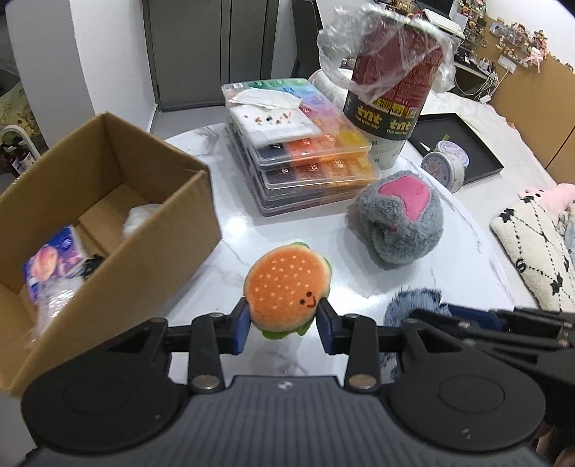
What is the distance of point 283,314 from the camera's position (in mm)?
138

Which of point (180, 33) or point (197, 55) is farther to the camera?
point (197, 55)

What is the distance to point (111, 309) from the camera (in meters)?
0.133

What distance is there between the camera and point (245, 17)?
45.76 inches

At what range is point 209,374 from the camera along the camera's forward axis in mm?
64

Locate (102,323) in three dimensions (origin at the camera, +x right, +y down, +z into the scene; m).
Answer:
(-0.110, 0.051, 0.129)

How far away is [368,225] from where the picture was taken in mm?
254

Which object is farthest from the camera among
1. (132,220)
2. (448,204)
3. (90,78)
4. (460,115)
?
(460,115)

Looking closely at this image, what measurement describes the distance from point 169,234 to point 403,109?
275mm

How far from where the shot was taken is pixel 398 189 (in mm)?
221

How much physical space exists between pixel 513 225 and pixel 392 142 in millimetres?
697

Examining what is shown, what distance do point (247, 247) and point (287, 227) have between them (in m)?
0.046

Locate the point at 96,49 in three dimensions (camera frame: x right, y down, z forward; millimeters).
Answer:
(-631, -641, 548)

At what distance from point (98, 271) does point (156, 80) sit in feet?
5.900

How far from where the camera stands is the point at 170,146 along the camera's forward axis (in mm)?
173

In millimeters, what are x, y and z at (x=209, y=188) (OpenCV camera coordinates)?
(-50, -35, 172)

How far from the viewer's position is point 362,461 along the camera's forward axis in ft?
0.114

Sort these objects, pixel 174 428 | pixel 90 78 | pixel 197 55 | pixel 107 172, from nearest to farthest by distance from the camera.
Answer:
pixel 174 428, pixel 107 172, pixel 90 78, pixel 197 55

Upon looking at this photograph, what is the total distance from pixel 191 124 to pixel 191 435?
5.708ft

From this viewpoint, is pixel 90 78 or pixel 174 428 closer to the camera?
pixel 174 428

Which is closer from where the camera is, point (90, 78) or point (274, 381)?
point (274, 381)

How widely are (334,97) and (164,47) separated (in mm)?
1127

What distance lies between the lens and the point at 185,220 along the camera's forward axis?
0.165 meters
